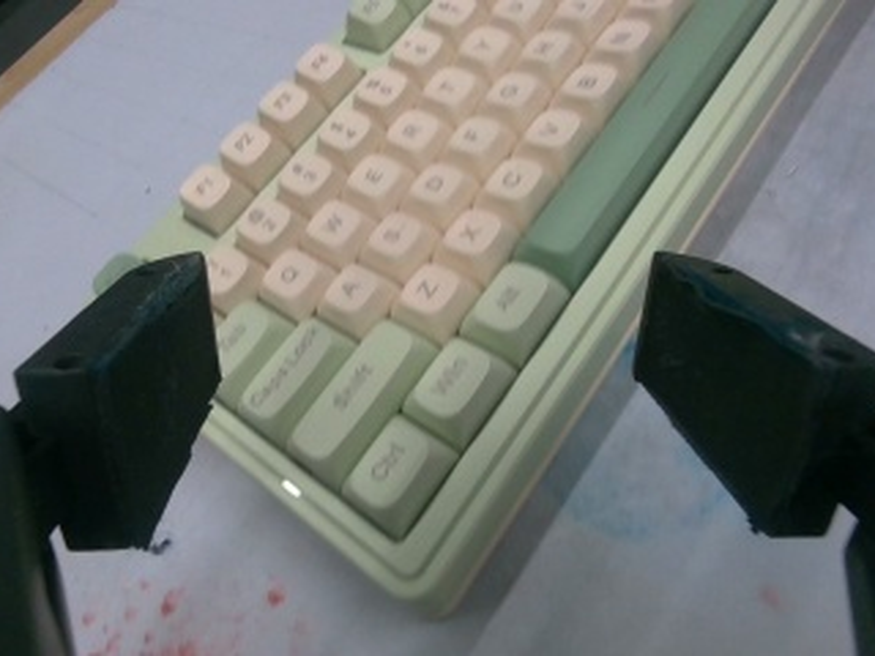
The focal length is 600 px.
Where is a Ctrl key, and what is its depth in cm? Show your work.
Location: (406, 463)
Endpoints: (369, 518), (425, 434)
Span in the image = sqrt((425 - 369)^2 + (518 - 434)^2) = 101 px
True span ≈ 2.1 cm
Depth = focal length * true span / span in the image = 600 * 2.1 / 101 = 12.5 cm
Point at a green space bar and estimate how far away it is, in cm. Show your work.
Location: (575, 225)
Endpoints: (619, 112), (670, 149)
Span in the image = sqrt((670 - 619)^2 + (149 - 112)^2) = 63 px
True span ≈ 1.6 cm
Depth = focal length * true span / span in the image = 600 * 1.6 / 63 = 15.2 cm
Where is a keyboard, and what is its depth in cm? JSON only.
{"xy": [490, 146], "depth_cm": 16.3}
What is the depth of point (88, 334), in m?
0.078
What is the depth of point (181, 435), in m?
0.091
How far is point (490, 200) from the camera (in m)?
0.155
